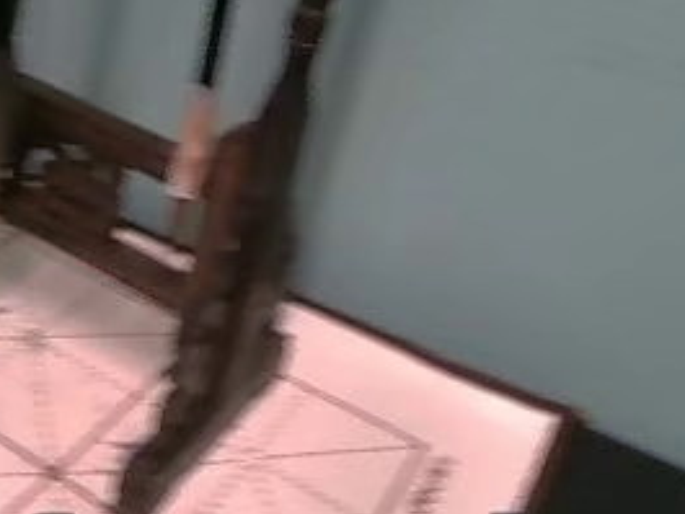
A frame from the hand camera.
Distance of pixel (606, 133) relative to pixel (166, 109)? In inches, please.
roughly 7.3 in
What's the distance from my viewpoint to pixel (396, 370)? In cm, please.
Looks like 42.9 cm.
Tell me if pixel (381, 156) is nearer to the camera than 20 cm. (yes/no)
no
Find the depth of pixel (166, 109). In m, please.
The camera is 0.447 m from pixel (166, 109).
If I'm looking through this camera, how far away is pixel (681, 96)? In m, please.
Somewhere near 0.378 m.
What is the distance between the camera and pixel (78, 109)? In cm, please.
That's 32.6 cm.
